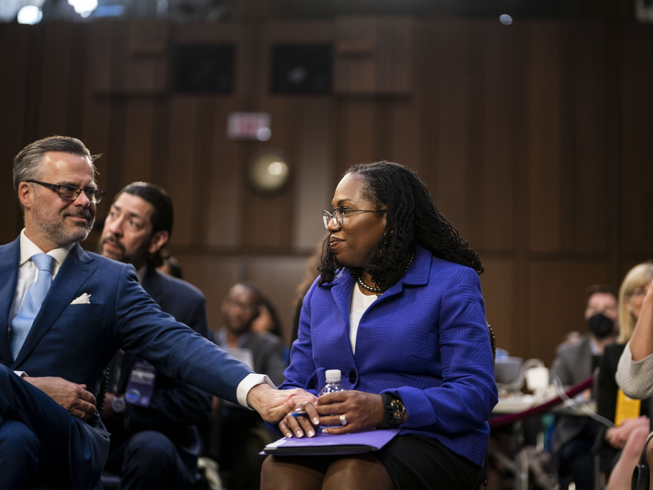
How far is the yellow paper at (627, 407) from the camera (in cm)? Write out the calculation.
Opposite edges: (620, 389), (616, 426)
True size ≈ 15.5 cm
Size in the image = √((620 - 616)² + (426 - 389)²) = 37 px
Focal length ≈ 740 px
Depth = focal length × true size / size in the image = 740 × 15.5 / 37 = 310.0 cm
